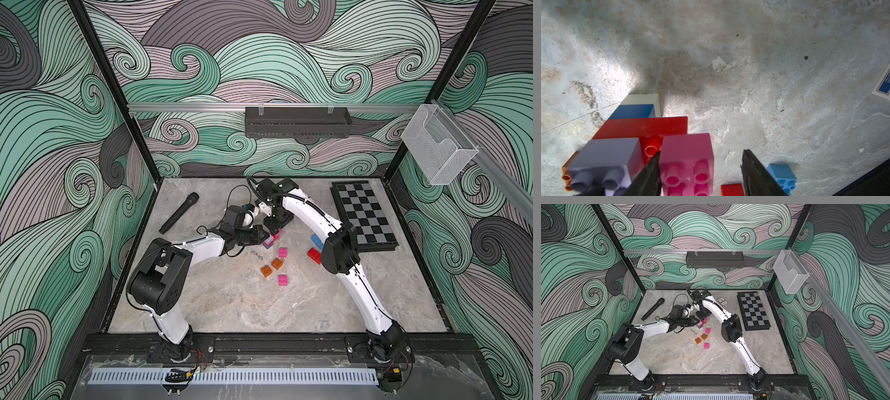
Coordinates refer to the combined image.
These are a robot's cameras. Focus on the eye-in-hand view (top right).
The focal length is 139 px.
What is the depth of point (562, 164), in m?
0.17
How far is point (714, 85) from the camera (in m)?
0.15
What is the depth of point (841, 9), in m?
0.13
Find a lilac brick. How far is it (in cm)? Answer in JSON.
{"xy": [606, 155], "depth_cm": 8.4}
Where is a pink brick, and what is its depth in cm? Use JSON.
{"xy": [686, 157], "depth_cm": 7.9}
